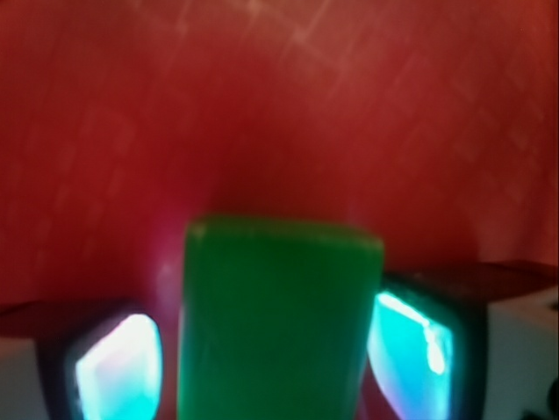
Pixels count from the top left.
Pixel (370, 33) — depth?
About 7.0 cm from the camera.
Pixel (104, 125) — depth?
About 6.7 cm from the camera.
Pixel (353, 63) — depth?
About 7.1 cm from the camera.
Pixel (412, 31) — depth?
About 7.1 cm from the camera.
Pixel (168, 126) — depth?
About 6.9 cm from the camera.
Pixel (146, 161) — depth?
About 6.8 cm from the camera.
